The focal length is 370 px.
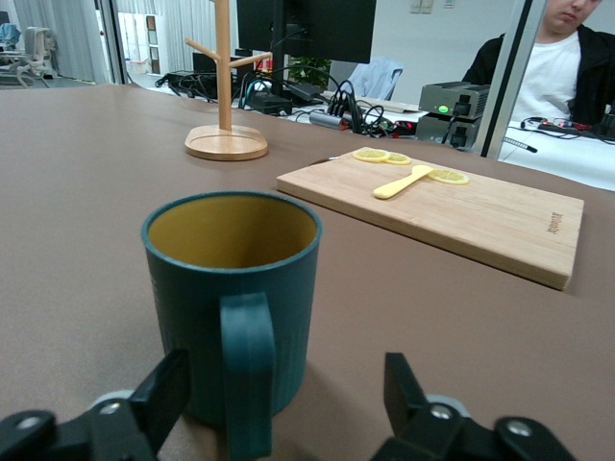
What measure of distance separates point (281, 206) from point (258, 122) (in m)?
0.702

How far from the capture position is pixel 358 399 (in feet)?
0.678

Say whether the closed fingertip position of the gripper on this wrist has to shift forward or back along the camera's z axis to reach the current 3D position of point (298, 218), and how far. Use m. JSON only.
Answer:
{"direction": "forward", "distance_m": 0.033}

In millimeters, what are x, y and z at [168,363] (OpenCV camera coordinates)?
(-53, 48, 138)

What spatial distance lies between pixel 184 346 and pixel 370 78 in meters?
2.317

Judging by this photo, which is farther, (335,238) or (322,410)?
(335,238)

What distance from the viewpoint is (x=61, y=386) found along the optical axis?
0.199m

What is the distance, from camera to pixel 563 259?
33.5 cm

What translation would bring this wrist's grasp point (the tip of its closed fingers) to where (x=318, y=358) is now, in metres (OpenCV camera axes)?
(0.015, 0.015, 0.066)

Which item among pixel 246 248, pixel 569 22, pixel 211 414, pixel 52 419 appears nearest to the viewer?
pixel 52 419

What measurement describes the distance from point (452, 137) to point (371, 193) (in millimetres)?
441

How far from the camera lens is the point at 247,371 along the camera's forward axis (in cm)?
12.8

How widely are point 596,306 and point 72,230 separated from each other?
0.465 m

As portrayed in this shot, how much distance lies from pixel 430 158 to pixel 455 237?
0.291 meters

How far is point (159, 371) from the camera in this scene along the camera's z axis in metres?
0.132

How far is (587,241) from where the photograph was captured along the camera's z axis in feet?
1.344

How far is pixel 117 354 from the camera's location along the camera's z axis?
222mm

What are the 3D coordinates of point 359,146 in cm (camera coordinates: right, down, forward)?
(9.5, -16.9, 71.5)

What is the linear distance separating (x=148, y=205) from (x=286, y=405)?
0.300 metres

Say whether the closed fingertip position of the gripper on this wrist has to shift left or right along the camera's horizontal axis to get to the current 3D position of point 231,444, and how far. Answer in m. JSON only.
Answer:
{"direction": "left", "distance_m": 0.020}

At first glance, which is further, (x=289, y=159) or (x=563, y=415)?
(x=289, y=159)

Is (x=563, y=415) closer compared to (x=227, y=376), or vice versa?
(x=227, y=376)

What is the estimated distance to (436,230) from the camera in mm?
372

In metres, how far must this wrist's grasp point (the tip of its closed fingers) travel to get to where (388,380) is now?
0.046

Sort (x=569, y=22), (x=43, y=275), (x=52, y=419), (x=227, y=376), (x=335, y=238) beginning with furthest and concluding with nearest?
(x=569, y=22) > (x=335, y=238) > (x=43, y=275) > (x=227, y=376) > (x=52, y=419)

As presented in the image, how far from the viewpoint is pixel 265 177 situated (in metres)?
0.524

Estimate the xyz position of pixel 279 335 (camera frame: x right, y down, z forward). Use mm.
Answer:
(-14, 44, 162)
